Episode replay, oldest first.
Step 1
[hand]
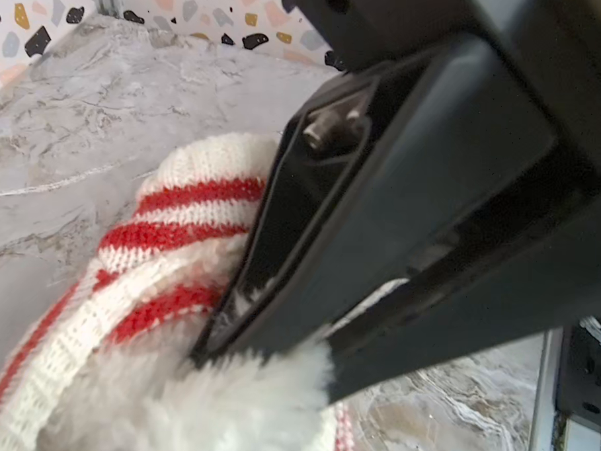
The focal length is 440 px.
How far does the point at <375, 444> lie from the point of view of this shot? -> 0.377m.
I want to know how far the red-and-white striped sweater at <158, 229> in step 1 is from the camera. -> 0.119m.
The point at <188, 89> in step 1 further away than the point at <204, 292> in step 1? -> Yes.
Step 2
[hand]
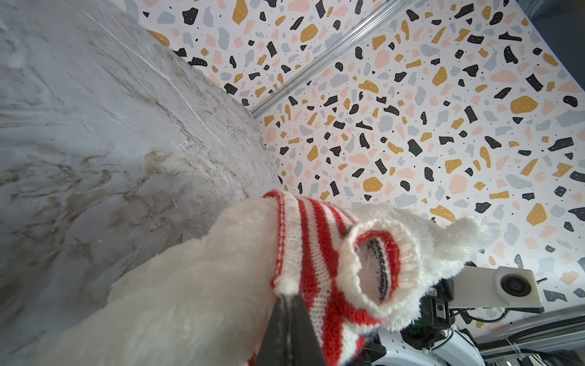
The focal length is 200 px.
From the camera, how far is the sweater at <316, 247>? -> 0.104m.
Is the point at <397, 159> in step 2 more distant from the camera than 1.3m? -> No.
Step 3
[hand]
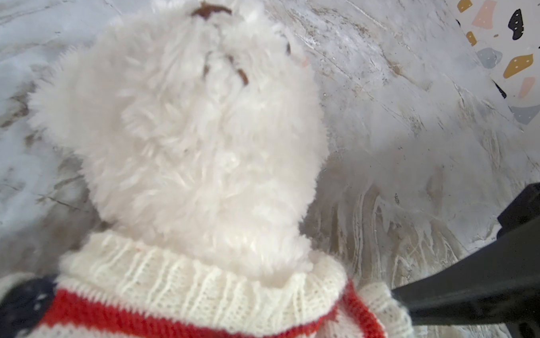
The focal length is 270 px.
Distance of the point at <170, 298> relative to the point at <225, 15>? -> 0.087m.
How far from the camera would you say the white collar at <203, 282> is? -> 0.077m.
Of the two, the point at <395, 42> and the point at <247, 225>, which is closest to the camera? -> The point at <247, 225>.
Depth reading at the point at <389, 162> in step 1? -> 0.081m.
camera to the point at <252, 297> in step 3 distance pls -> 0.080m.
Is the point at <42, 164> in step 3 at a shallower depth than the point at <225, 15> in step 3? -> No.
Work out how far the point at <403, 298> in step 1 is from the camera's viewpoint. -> 0.094m.
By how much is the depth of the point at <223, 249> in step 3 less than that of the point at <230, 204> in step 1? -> 0.040m.
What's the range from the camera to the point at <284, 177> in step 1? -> 0.120m.
